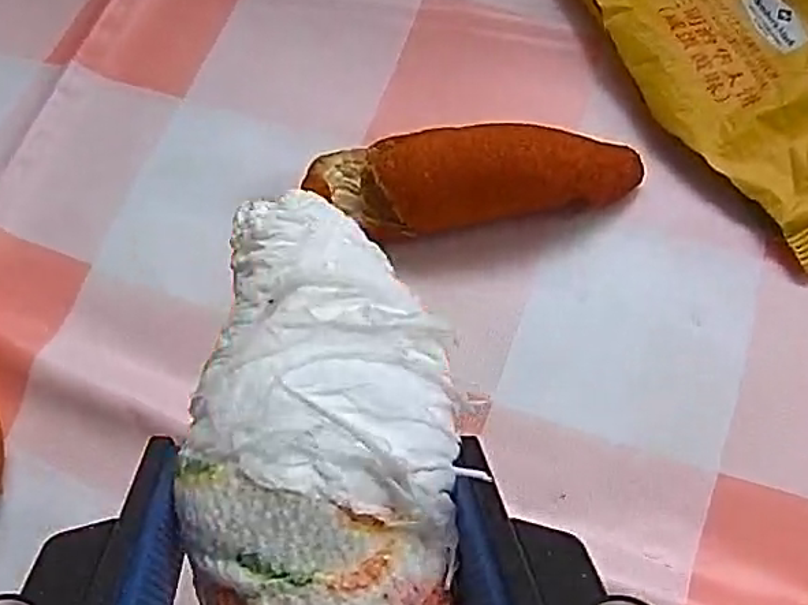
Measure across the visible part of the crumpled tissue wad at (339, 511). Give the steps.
Real size ≈ 3.5 cm
Opposite edges: (181, 527), (454, 500)
Apparent size = √((454 − 181)² + (527 − 500)²) = 274 px
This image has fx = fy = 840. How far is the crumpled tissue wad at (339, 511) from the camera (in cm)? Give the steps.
Distance = focal length × real size ÷ apparent size = 840 × 3.5 ÷ 274 = 10.7 cm
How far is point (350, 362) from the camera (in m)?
0.107
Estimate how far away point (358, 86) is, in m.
0.234
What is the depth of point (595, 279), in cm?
19.8
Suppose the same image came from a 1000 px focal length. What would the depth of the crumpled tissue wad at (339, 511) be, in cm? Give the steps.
Distance = focal length × real size ÷ apparent size = 1000 × 3.5 ÷ 274 = 12.8 cm
